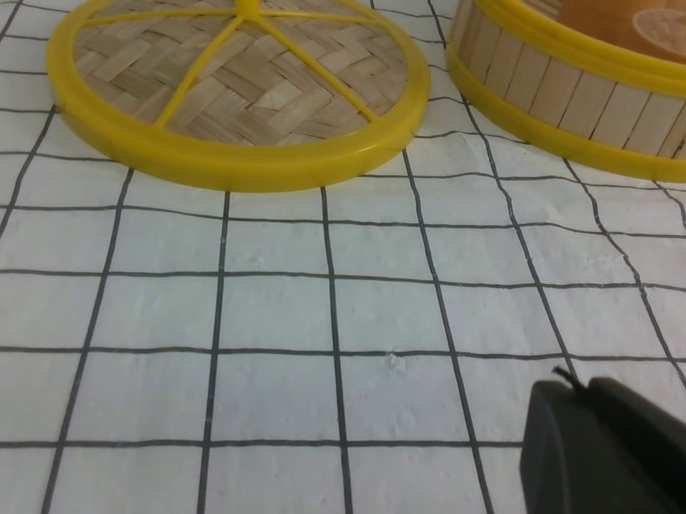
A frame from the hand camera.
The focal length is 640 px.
1. Estimate depth: point (167, 432). I need it in m.
0.216 m
2. For this image, determine the depth of point (446, 468). I need it in m.
0.220 m
3. So how far away from us is point (86, 206) in this picture? I need it in m.
0.291 m
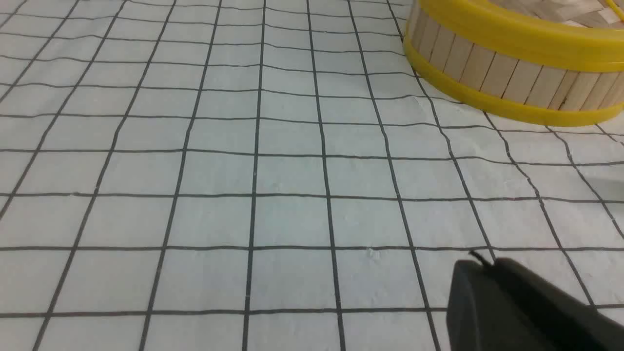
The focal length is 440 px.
4. Estimate depth: point (276, 87). I need it in m.
0.366 m
5. For this image, determine the depth of point (243, 211). I need it in m.
0.268 m
6. So how far away from us is point (254, 127) in this picture? I need it in m.
0.326 m
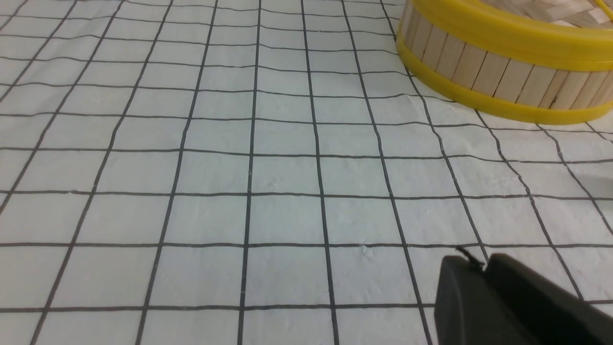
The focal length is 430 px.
7. Estimate depth: point (432, 32). I need it in m.
0.364 m
8. For this image, determine the depth of point (183, 143). I need it in m.
0.306 m
9. So how far away from us is point (163, 151) in this picture? I need it in m.
0.299 m
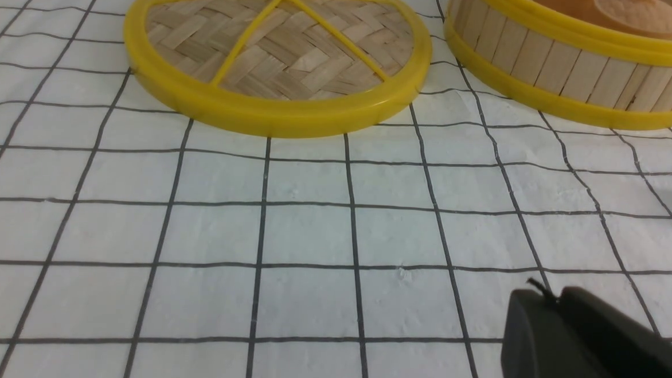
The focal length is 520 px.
10. Estimate depth: point (289, 231). I need it in m.
0.261 m
11. For this image, determine the depth of point (221, 227). I need it in m.
0.259 m
12. So how far away from us is point (136, 218) in this picture? I need it in m.
0.259 m
